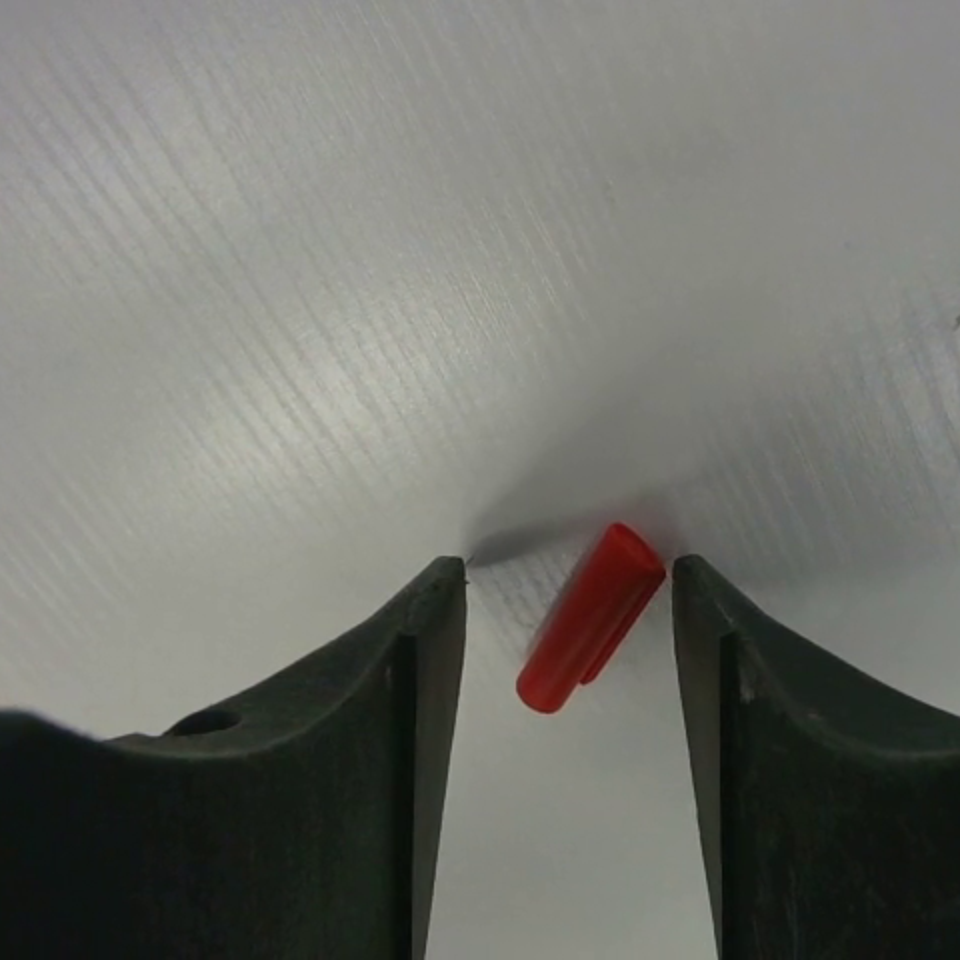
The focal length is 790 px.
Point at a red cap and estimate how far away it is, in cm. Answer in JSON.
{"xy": [617, 579], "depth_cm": 14.3}
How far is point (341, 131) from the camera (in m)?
0.125
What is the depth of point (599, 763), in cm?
16.7
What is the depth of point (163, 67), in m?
0.124
